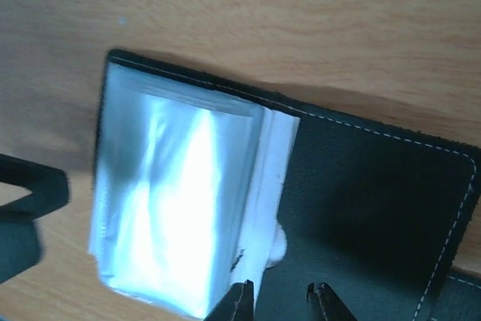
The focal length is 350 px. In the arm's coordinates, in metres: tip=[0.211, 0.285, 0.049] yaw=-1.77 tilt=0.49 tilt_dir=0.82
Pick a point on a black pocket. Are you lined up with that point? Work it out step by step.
Black pocket: at (377, 209)
Where the gripper would land: (317, 256)
Gap right in the picture ≈ 0.020 m
Gap up in the picture ≈ 0.020 m
Picture right, in the arm's axes = (cos(yaw), sin(yaw)) = (cos(-1.77), sin(-1.77)) = (-0.198, -0.980)
Picture up, in the arm's axes = (-sin(yaw), cos(yaw)) = (0.980, -0.198)
Move = gap right * picture right + gap up * picture up = 0.020 * (-0.198, -0.980) + 0.020 * (0.980, -0.198) = (0.016, -0.024) m
New position = tip + move = (0.211, 0.285) + (0.016, -0.024) = (0.227, 0.261) m
Length of the move = sqrt(0.016^2 + (-0.024)^2) = 0.029 m
Lined up (within 0.02 m)? 0.029 >= 0.02, so no
